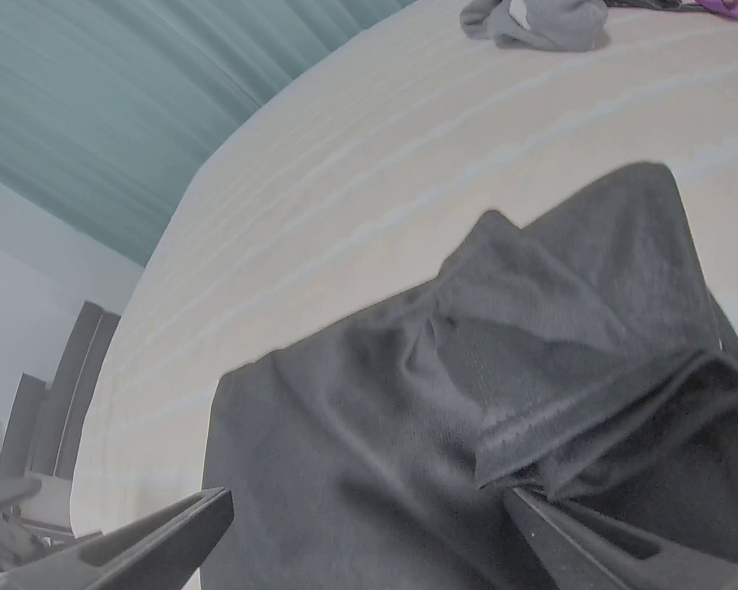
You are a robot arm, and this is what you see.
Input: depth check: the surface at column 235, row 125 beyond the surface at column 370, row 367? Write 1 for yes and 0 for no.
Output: 1
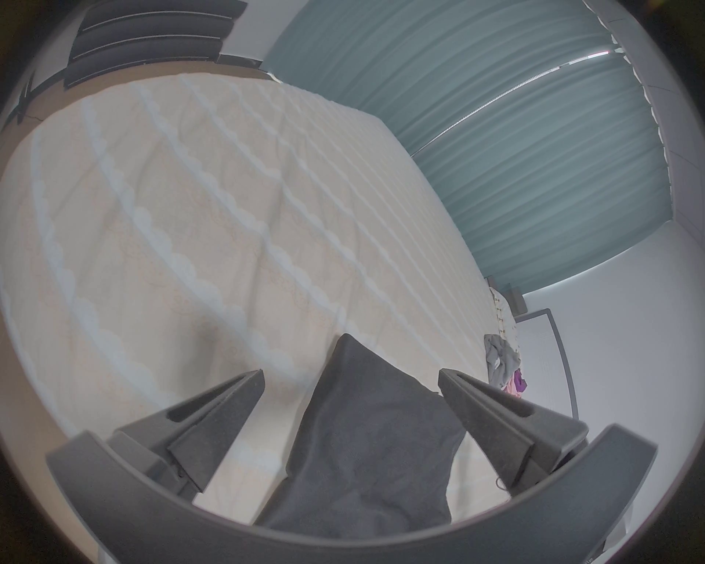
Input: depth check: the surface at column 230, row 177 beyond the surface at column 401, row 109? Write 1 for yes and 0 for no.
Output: 0
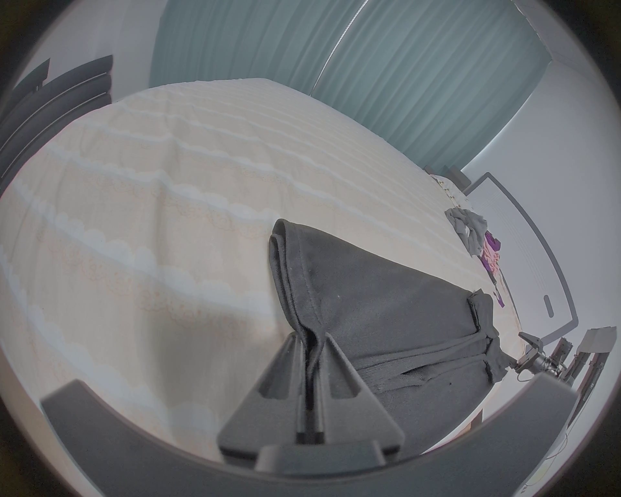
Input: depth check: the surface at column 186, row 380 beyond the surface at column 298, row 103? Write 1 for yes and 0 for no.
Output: 0
